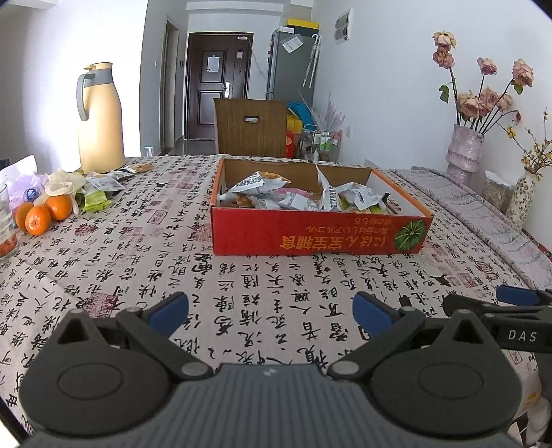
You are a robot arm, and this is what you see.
- If you measured straight from point (x=253, y=40) to point (x=412, y=259) with a ruler, what would you get? Tell me briefly.
- The distance from point (x=253, y=40) to point (x=412, y=259) is 4.88 m.
- If you measured straight from point (x=189, y=145) to point (x=219, y=80) with a ruler, what would you get? Tell me briefly.
- The distance from point (x=189, y=145) to point (x=219, y=80) is 1.43 m.
- If you measured straight from point (x=206, y=17) to point (x=410, y=121) with a ruler, what would you get? Tell me briefly.
- The distance from point (x=206, y=17) to point (x=410, y=121) is 4.35 m.
- Need depth of point (x=412, y=259) from the camera. Tell me briefly.
- The z-distance from the camera to point (x=412, y=259) is 0.36 m.
- Depth of point (x=410, y=121) from the viewer? Tell me briefly.
- The distance from the camera to point (x=410, y=121) is 1.16 m.
- What's the distance from my viewpoint to point (x=219, y=80)? Tell me briefly.
- Point (x=219, y=80) sits 4.10 m from the camera.
- hey which is further back, point (x=189, y=145) or point (x=438, y=115)
Tell me briefly.
- Of point (x=189, y=145) and point (x=438, y=115), the camera is farther from point (x=189, y=145).
- Check: point (x=206, y=17) nearer than 2 m to camera?
- no
